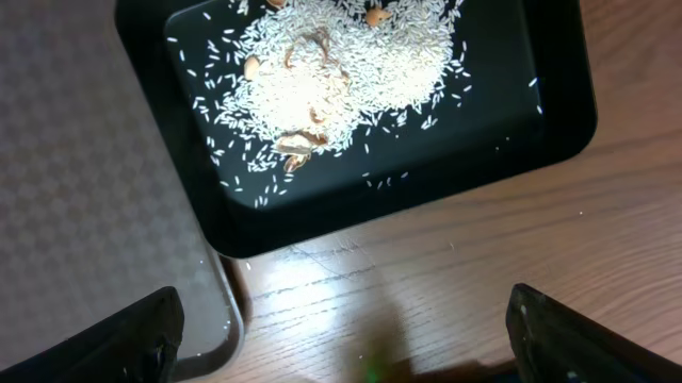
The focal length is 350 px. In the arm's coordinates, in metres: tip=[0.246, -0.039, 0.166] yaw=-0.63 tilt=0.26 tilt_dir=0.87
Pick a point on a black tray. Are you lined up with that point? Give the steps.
Black tray: pixel (493, 139)
Spot straight below the gripper: (334, 196)
Gap right in the image ≈ 0.120 m
Gap up in the image ≈ 0.044 m
Image right, in the arm's axes = (cos(yaw), sin(yaw)) = (cos(-0.63), sin(-0.63)) = (0.808, -0.589)
Image up, in the arm's axes = (-sin(yaw), cos(yaw)) = (0.589, 0.808)
Move = gap right * image right + gap up * image up = 0.120 * (0.808, -0.589) + 0.044 * (0.589, 0.808) = (0.123, -0.035) m
Goal = tip + move = (0.246, -0.039) + (0.123, -0.035) = (0.369, -0.074) m
Length of the move = sqrt(0.123^2 + (-0.035)^2) = 0.128 m
Lined up (within 0.02 m)? 0.128 >= 0.02, so no
